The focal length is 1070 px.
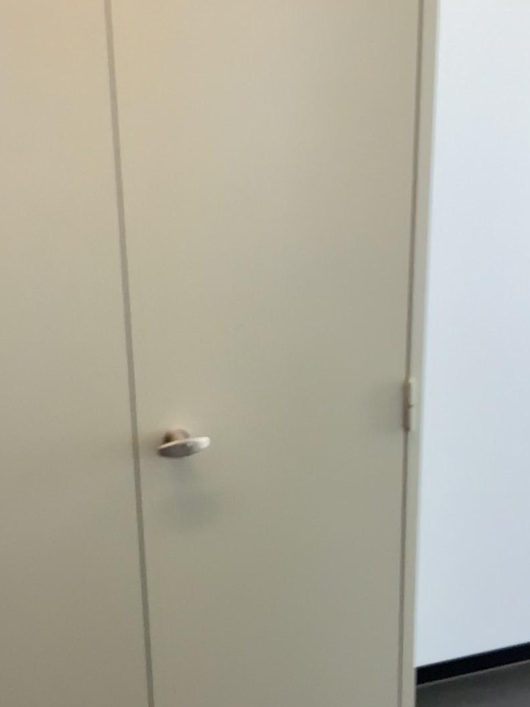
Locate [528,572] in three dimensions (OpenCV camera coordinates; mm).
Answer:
(652, 546, 2684)

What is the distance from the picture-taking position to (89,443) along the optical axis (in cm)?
162

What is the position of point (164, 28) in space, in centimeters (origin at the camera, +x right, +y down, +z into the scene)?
(-14, -45, 149)

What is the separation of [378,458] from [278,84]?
64cm

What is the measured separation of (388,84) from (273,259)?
31 centimetres

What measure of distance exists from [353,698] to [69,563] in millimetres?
609

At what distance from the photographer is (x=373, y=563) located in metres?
1.86

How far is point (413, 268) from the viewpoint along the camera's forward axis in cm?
173

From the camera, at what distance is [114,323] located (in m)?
1.58

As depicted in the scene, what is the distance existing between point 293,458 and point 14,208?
61 cm

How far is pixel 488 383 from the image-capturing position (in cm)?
248

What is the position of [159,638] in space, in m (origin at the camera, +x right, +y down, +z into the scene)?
(-0.18, 0.47, 1.75)

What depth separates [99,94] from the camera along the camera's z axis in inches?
58.2

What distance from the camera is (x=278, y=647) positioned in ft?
6.04

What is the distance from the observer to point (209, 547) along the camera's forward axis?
1.74 meters

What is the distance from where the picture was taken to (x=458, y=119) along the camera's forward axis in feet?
7.39
